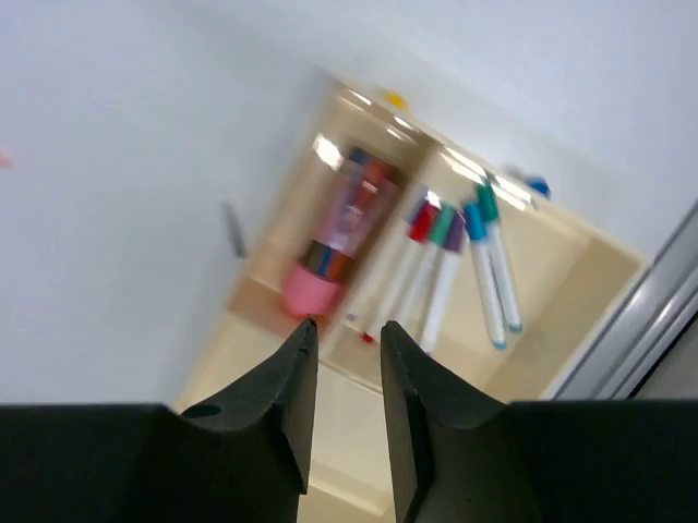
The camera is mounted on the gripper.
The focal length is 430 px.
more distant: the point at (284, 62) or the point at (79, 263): The point at (79, 263).
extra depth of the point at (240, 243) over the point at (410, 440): 0.273 m.
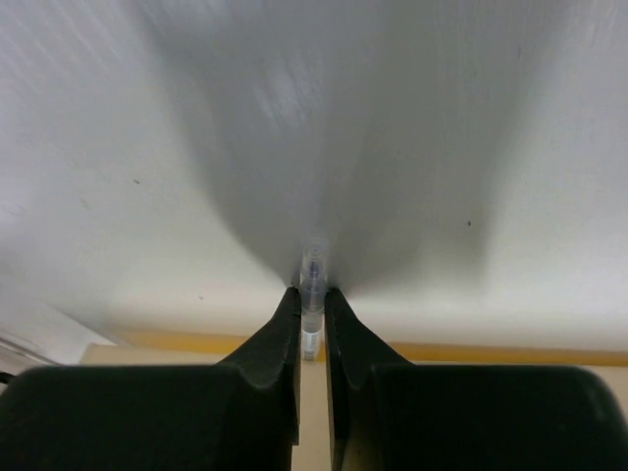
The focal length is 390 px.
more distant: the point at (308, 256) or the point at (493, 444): The point at (308, 256).
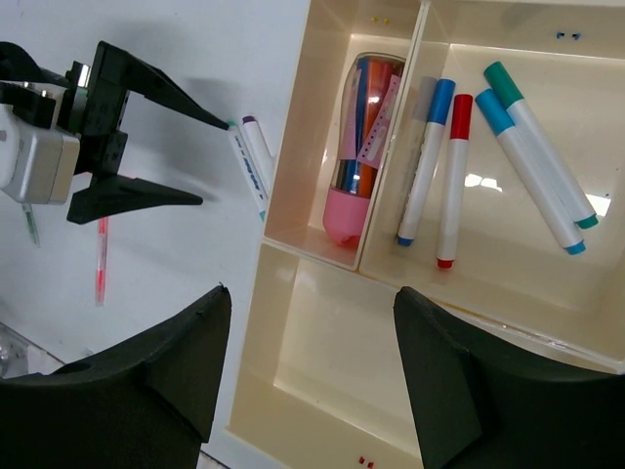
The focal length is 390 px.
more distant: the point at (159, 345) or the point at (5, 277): The point at (5, 277).
